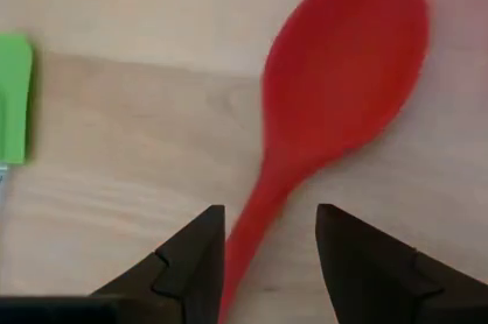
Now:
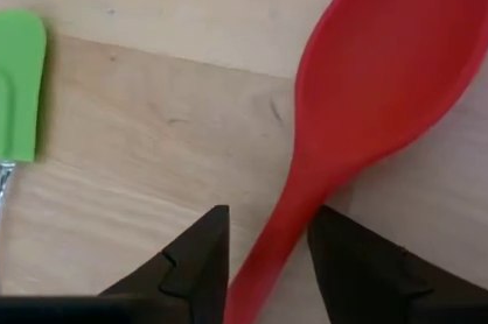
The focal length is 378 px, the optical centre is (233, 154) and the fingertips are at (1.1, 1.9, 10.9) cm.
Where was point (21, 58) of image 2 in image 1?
[10, 74]
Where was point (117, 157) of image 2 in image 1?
[100, 154]
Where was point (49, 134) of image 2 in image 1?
[38, 139]
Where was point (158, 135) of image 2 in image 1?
[137, 133]
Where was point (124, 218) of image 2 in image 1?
[111, 206]
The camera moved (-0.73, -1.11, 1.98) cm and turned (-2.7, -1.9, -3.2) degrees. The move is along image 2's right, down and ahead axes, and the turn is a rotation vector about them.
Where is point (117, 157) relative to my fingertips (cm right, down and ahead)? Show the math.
Match in image 1: (100, 154)
Lens distortion: small
Corrected for the turn = (100, 154) rotated by (2.7, 1.9, 3.2) degrees = (114, 129)
Parallax in y = 129 - 157 = -28 px
Pixels from centre = 129 - 154 = -25 px
Depth = (focal length · move down - pixels from centre · move ahead) / parallax = (378 · (-1.11) - (-25) · 1.98) / (-28) = (-419.58 - (-49.5)) / (-28) = -370.08 / (-28) = 13.2 cm
Right of the camera = (x - centre x) · depth / focal length = (117 - 233) · 13.2 / 378 = -4.1 cm
Down from the camera = (y - centre y) · depth / focal length = (157 - 154) · 13.2 / 378 = 0.1 cm
Offset = (right, down, depth) - fingertips = (-4.1, 0.1, 13.2) - (1.1, 1.9, 10.9) = (-5.2, -1.8, 2.3) cm
Between the fingers? no
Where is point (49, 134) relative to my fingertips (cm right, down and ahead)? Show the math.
Match in image 1: (38, 139)
Lens distortion: small
Corrected for the turn = (38, 139) rotated by (2.7, 1.9, 3.2) degrees = (55, 111)
Parallax in y = 111 - 134 = -23 px
Pixels from centre = 111 - 154 = -43 px
Depth = (focal length · move down - pixels from centre · move ahead) / parallax = (378 · (-1.11) - (-43) · 1.98) / (-23) = (-419.58 - (-85.14)) / (-23) = -334.44 / (-23) = 14.5 cm
Right of the camera = (x - centre x) · depth / focal length = (49 - 233) · 14.5 / 378 = -7.1 cm
Down from the camera = (y - centre y) · depth / focal length = (134 - 154) · 14.5 / 378 = -0.8 cm
Offset = (right, down, depth) - fingertips = (-7.1, -0.8, 14.5) - (1.1, 1.9, 10.9) = (-8.2, -2.7, 3.6) cm
Between the fingers? no
